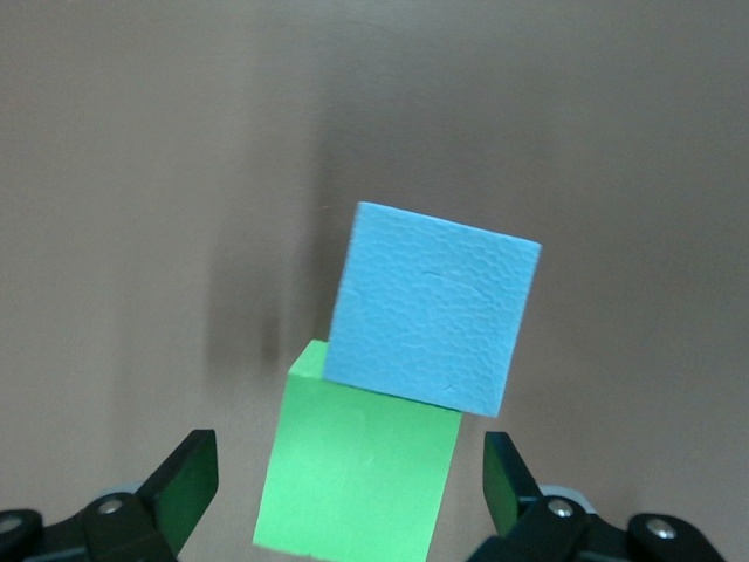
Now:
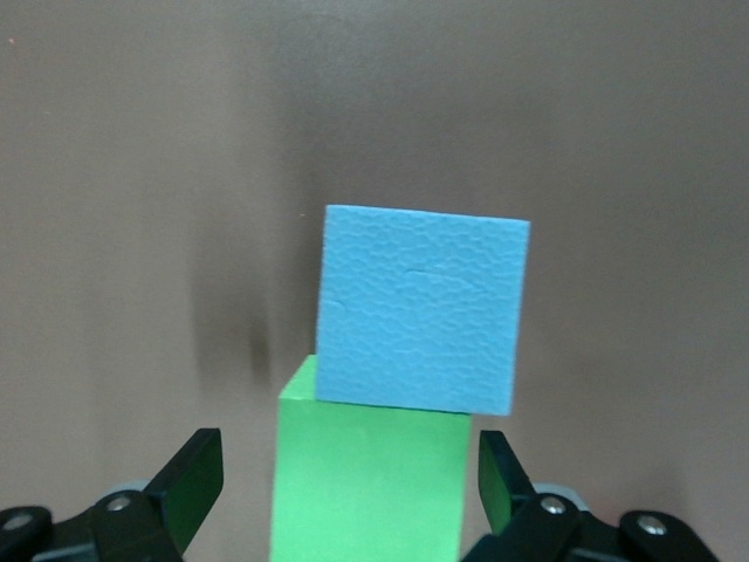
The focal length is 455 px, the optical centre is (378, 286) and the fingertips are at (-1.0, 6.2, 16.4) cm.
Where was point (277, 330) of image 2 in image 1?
[289, 316]
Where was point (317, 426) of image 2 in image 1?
[320, 404]
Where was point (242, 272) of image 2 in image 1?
[262, 254]
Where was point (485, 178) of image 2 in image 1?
[500, 198]
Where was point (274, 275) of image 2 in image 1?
[291, 261]
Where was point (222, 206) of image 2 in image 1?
[252, 195]
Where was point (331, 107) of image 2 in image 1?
[367, 110]
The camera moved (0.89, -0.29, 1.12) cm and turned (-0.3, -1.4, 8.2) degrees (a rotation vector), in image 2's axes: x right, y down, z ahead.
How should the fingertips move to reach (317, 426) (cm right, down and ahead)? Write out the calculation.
Match in image 1: (320, 404)
Lens distortion: small
With the camera's turn undone = (320, 404) rotated by (0.3, 1.4, -8.2) degrees = (348, 407)
Disparity in x = 348 - 317 = 31 px
Pixels from centre = 348 - 378 = -30 px
Depth = (focal length · move right - pixels from centre · move ahead) / disparity = (455 · 0.89 - (-30) · 1.12) / 31 = (404.95 - (-33.6)) / 31 = 438.55 / 31 = 14.1 cm
Right of the camera = (x - centre x) · depth / focal length = (317 - 378) · 14.1 / 455 = -1.9 cm
Down from the camera = (y - centre y) · depth / focal length = (426 - 286) · 14.1 / 455 = 4.3 cm
Offset = (right, down, depth) - fingertips = (-1.9, 4.3, 14.1) - (-1.0, 6.2, 16.4) = (-0.9, -1.9, -2.3) cm
Between the fingers? no
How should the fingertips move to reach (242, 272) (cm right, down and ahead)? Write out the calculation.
Match in image 1: (262, 254)
Lens distortion: small
With the camera's turn undone = (262, 254) rotated by (0.3, 1.4, -8.2) degrees = (270, 268)
Disparity in x = 270 - 242 = 28 px
Pixels from centre = 270 - 378 = -108 px
Depth = (focal length · move right - pixels from centre · move ahead) / disparity = (455 · 0.89 - (-108) · 1.12) / 28 = (404.95 - (-120.96)) / 28 = 525.91 / 28 = 18.8 cm
Right of the camera = (x - centre x) · depth / focal length = (242 - 378) · 18.8 / 455 = -5.6 cm
Down from the camera = (y - centre y) · depth / focal length = (272 - 286) · 18.8 / 455 = -0.6 cm
Offset = (right, down, depth) - fingertips = (-5.6, -0.6, 18.8) - (-1.0, 6.2, 16.4) = (-4.6, -6.8, 2.4) cm
Between the fingers? no
